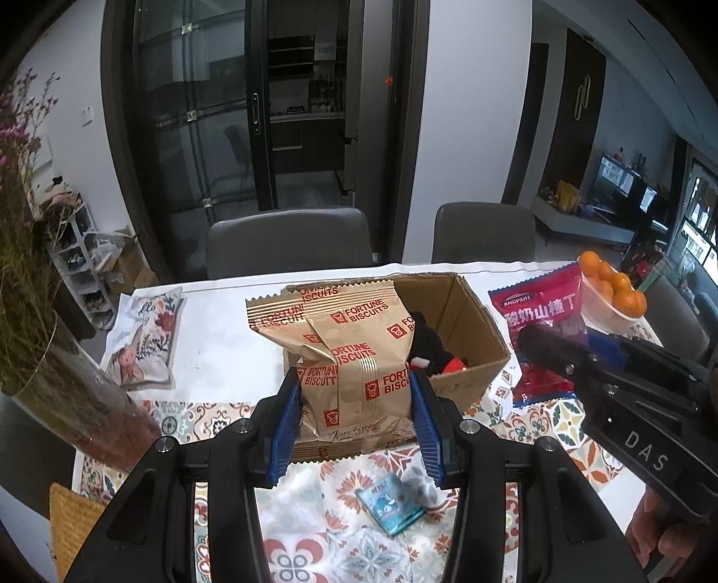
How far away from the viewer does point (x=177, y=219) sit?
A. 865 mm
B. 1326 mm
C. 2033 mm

B.

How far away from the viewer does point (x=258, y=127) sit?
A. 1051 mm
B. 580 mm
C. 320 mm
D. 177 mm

A.

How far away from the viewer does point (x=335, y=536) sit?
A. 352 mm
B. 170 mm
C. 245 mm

C.

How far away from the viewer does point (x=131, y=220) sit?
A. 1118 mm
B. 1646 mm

A.

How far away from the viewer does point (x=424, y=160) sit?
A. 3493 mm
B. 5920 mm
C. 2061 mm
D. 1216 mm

D.

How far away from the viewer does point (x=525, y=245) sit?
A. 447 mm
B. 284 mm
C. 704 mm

C.

